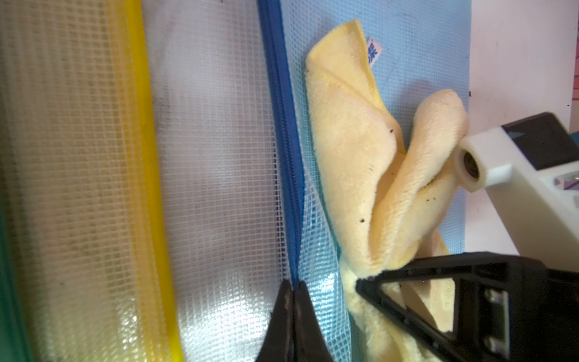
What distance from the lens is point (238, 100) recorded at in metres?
0.102

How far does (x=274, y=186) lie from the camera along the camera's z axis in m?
0.114

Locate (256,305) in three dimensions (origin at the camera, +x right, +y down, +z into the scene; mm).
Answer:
(-19, 69, 117)

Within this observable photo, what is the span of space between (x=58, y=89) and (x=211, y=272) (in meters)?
0.094

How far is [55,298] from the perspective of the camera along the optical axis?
7.9cm

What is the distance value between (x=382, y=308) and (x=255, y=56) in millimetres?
155

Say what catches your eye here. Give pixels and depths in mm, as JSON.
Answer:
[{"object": "yellow cloth", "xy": [345, 141], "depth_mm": 108}, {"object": "blue document bag", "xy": [422, 46], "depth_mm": 155}]

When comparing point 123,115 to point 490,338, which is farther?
point 490,338

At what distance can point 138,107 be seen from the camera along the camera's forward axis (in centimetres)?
8.5

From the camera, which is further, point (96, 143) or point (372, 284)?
point (372, 284)

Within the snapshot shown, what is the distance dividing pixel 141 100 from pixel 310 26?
0.093 m

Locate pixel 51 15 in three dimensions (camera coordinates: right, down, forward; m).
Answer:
(-0.086, -0.055, 0.073)

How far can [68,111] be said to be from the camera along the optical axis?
7.6 cm

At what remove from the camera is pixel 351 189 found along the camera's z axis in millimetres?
108

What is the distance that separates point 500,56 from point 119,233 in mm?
361

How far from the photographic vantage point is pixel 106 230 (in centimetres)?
8.4

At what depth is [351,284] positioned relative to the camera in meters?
0.131

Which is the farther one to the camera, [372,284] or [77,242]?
[372,284]
